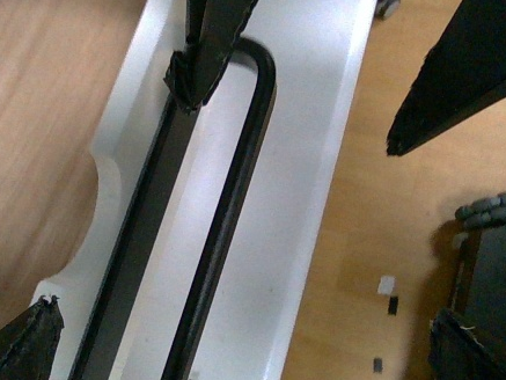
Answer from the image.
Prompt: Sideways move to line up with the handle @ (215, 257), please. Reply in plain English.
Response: The horizontal offset in the image from the tool tip to the handle @ (215, 257) is 0.2 cm left.

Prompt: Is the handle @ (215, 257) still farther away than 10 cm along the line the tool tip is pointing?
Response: no

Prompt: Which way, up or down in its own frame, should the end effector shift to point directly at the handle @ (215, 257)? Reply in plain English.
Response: In the gripper's frame, the vertical direction toward the handle @ (215, 257) is down.

